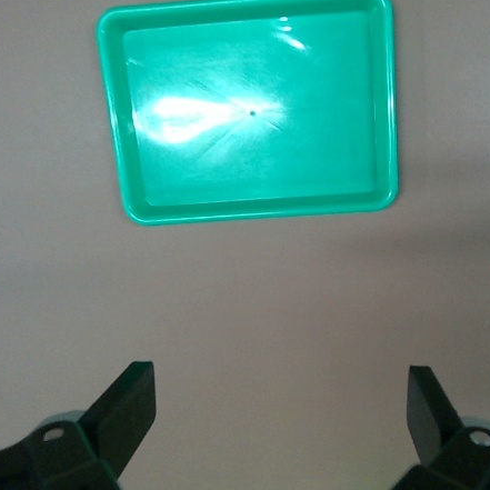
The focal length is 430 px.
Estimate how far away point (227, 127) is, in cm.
52.8
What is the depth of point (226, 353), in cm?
59.3
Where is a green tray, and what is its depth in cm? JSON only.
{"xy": [252, 101], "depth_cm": 52.1}
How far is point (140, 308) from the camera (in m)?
0.582
